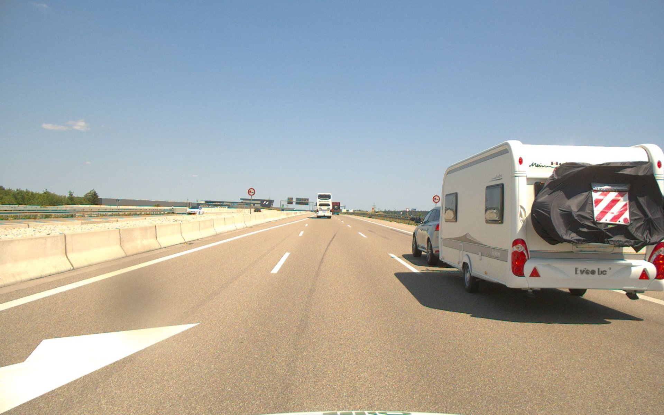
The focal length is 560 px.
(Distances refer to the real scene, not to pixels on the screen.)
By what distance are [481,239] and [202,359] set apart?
19.4 feet

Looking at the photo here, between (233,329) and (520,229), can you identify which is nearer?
(233,329)

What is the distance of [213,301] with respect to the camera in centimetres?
902

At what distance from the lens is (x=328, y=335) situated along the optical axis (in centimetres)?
671

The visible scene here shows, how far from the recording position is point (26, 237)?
12580 millimetres

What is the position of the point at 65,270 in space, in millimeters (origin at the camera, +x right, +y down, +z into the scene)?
(-6155, 1424, 12631)

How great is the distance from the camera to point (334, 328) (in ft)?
23.9

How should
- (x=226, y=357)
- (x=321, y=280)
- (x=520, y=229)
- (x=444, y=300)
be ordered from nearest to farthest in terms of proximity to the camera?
(x=226, y=357) < (x=520, y=229) < (x=444, y=300) < (x=321, y=280)

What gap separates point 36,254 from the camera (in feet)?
38.1

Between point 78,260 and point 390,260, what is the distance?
8.54 meters

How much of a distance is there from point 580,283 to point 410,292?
389 centimetres

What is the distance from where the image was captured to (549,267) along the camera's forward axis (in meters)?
6.97

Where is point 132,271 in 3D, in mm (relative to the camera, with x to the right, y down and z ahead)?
(-4755, 1486, 12977)

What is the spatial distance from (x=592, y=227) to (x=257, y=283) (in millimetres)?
6751

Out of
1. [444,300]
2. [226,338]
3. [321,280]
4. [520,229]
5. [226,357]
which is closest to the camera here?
[226,357]

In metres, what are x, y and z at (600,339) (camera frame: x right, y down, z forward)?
(3.21, 1.57, 6.82)

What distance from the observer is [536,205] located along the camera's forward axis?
23.8 ft

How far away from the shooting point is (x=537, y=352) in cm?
670

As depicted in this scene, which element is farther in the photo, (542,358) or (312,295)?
(312,295)

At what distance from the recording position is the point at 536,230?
7.29m

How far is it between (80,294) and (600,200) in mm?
8159

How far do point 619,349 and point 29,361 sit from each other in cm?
627

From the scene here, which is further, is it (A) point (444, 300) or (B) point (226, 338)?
(A) point (444, 300)
